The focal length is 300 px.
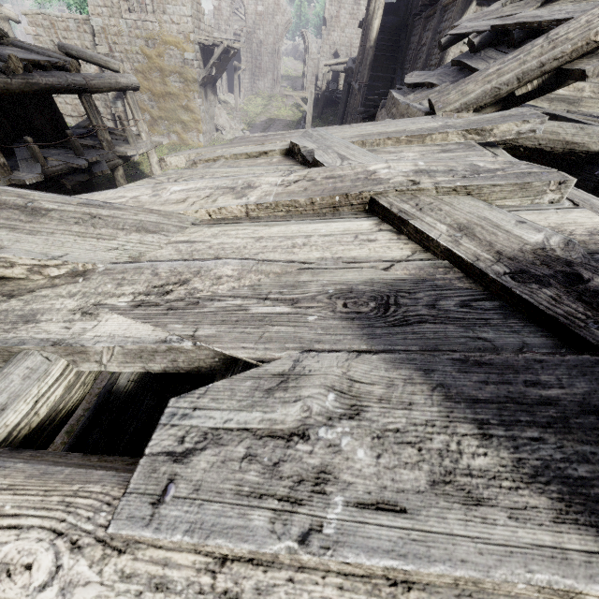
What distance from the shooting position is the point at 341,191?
1.68m

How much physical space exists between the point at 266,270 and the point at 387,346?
63 centimetres

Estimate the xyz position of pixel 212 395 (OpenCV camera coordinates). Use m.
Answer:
(-0.23, 0.26, 0.80)

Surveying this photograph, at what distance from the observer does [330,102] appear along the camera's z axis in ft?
127

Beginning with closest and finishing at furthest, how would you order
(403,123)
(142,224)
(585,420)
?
(585,420) → (142,224) → (403,123)

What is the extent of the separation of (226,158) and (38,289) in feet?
7.38

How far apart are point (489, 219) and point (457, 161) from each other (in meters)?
0.71

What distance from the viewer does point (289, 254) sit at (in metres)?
1.40

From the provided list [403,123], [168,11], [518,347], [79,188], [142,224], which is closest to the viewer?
[518,347]

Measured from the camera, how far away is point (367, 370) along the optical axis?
818 mm

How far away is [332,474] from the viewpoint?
619 mm

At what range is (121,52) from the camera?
1903 centimetres

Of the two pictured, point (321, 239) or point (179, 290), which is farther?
point (321, 239)

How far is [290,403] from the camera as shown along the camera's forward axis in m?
0.76

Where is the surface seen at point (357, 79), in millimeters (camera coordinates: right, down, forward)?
(2944, -11275, 15320)

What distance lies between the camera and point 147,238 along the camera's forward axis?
5.25ft

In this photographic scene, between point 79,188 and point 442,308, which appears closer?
point 442,308

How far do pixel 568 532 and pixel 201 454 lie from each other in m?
0.70

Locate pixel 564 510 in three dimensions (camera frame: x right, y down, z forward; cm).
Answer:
(47, 37, 53)

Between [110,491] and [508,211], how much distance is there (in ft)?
5.89

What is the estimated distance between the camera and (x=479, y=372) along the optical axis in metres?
0.77

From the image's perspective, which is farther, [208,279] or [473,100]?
[473,100]

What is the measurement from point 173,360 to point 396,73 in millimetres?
19894
